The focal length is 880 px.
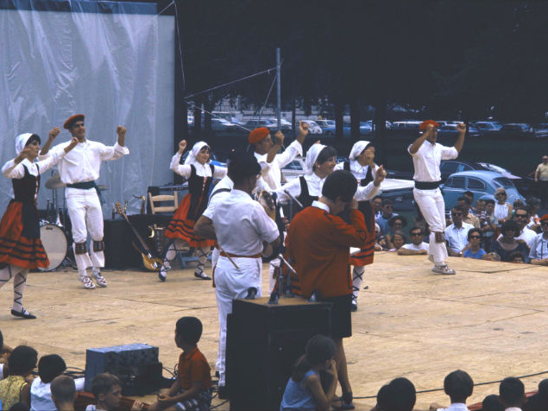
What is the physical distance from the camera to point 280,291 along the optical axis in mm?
6242

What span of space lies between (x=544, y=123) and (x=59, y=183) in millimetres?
54250

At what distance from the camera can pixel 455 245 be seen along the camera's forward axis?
45.2 ft

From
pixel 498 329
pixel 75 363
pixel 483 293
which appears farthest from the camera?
pixel 483 293

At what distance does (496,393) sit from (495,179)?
1841 centimetres

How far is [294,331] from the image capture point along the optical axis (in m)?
5.59

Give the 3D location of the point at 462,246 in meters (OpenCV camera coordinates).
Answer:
(2.96, 0.64, 13.79)

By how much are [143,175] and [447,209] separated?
11.4 metres

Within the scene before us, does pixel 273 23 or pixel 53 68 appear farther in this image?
pixel 273 23

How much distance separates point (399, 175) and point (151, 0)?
19790 mm

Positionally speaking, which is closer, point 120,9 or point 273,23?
point 120,9

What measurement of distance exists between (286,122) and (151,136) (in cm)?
4249

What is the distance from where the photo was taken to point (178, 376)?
19.0 ft

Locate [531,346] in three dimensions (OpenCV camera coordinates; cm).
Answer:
(223, 123, 761)

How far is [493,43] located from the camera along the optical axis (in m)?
37.2

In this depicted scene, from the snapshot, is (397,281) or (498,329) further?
(397,281)

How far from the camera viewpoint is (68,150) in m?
9.95

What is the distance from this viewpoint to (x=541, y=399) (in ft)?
16.2

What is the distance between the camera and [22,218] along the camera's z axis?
29.5 ft

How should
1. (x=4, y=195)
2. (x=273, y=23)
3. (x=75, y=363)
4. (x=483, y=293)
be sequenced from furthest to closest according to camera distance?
(x=273, y=23), (x=4, y=195), (x=483, y=293), (x=75, y=363)

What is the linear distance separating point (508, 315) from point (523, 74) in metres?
29.8

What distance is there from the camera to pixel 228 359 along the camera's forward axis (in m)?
5.84

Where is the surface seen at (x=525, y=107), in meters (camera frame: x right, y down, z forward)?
(10.78, -4.21, 37.65)
